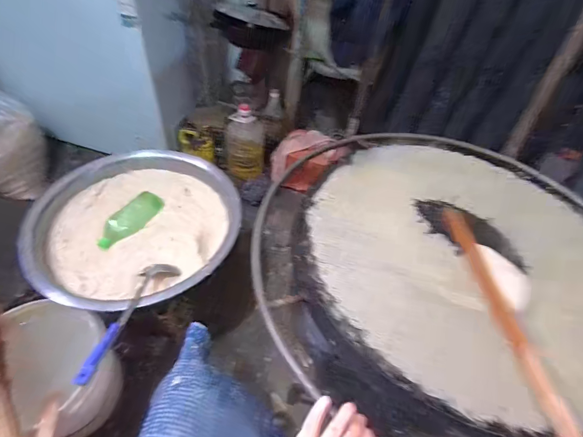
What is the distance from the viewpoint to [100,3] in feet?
5.36

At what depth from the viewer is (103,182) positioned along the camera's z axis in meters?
0.91

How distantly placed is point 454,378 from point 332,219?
13.21 inches

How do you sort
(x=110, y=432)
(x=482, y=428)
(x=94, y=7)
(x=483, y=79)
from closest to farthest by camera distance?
1. (x=482, y=428)
2. (x=110, y=432)
3. (x=483, y=79)
4. (x=94, y=7)

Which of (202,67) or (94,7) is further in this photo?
(94,7)

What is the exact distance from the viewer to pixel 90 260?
73.4cm

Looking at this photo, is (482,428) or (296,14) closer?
(482,428)

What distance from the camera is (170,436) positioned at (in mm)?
444

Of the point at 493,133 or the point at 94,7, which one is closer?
the point at 493,133

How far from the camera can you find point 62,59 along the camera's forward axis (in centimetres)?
158.7

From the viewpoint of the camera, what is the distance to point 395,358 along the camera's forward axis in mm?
519

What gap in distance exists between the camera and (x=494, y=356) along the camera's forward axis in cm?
52.5

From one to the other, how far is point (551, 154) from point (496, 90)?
0.31 metres

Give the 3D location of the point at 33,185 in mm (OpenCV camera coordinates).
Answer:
(-1137, -144, 1295)

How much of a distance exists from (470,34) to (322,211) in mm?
875

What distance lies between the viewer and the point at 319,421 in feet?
1.36

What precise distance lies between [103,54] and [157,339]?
1743mm

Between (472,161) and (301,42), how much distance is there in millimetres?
774

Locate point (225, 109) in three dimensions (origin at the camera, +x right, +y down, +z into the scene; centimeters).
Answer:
(-28.9, -46.5, 134.5)

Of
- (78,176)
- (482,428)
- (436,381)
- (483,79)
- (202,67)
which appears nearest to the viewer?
(482,428)

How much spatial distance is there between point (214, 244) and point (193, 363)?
0.37 m

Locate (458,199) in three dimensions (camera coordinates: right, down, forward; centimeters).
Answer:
(38.5, -4.4, 79.8)

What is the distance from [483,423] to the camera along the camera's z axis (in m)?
0.46
